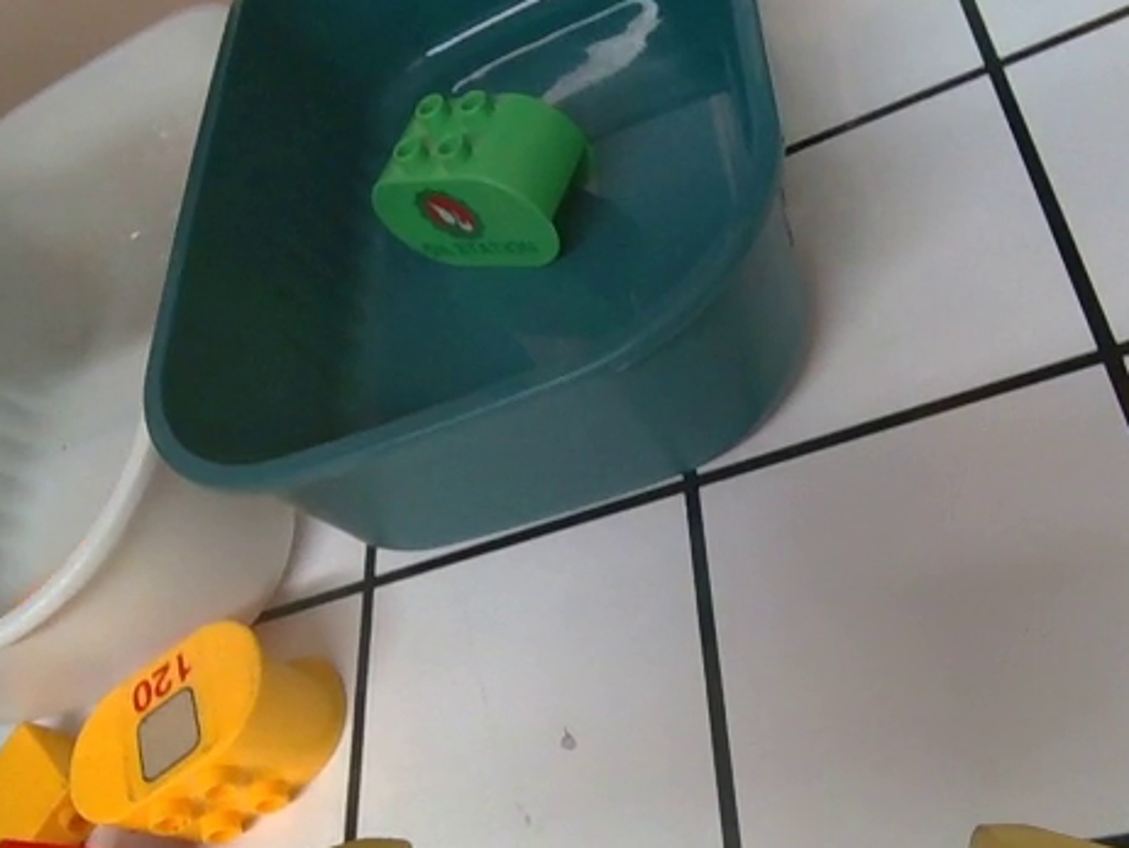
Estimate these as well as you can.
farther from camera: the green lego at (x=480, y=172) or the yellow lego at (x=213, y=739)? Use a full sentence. Seen from the camera, of the green lego at (x=480, y=172) and the yellow lego at (x=213, y=739) the further one is the green lego.
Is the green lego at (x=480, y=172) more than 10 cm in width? No.
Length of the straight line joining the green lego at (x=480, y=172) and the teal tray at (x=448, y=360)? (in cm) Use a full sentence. Between the green lego at (x=480, y=172) and the teal tray at (x=448, y=360), the distance is 5.6 cm.
